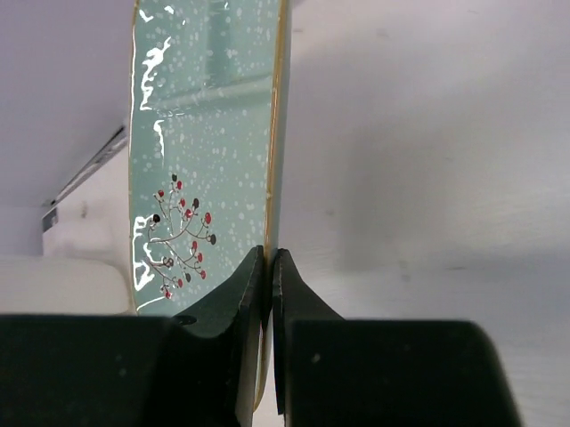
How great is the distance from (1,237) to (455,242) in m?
0.917

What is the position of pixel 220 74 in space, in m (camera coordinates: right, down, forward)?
(-0.034, -0.076, 0.183)

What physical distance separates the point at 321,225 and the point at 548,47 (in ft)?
0.566

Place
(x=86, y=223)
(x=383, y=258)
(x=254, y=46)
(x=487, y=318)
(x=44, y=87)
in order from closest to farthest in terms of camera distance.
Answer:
(x=254, y=46)
(x=487, y=318)
(x=383, y=258)
(x=44, y=87)
(x=86, y=223)

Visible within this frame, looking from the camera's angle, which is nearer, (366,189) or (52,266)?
(366,189)

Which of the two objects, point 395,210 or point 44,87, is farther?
point 44,87

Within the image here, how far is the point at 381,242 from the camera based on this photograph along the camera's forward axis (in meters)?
0.240

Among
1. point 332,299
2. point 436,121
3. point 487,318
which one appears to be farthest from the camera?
point 332,299

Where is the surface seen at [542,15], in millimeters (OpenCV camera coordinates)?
(136, -108, 183)

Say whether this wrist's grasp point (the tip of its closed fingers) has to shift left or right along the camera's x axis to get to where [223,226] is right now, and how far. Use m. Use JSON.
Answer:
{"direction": "left", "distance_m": 0.026}

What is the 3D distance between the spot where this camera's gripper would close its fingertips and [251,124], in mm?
69

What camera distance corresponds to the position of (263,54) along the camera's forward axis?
0.168 metres

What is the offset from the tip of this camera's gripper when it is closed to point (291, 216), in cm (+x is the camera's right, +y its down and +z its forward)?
(1.2, -1.8, 14.6)

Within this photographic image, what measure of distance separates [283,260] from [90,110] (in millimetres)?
481

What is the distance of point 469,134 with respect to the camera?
0.672 feet

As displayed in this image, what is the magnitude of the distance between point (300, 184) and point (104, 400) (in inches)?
10.51

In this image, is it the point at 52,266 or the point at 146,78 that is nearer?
the point at 146,78

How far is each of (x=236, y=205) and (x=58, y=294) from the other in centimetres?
34.9

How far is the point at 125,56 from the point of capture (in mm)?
392

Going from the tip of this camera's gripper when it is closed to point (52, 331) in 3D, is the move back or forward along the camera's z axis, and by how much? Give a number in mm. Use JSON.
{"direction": "back", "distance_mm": 117}

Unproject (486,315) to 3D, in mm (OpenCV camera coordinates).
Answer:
(114, 55, 196)

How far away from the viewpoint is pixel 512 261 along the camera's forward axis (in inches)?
7.41

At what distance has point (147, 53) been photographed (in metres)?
0.208

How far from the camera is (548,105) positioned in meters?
0.180

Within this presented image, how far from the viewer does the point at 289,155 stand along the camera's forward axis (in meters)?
0.300

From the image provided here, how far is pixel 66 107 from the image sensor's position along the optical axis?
18.44 inches

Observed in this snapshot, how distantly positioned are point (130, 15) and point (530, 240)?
1.262ft
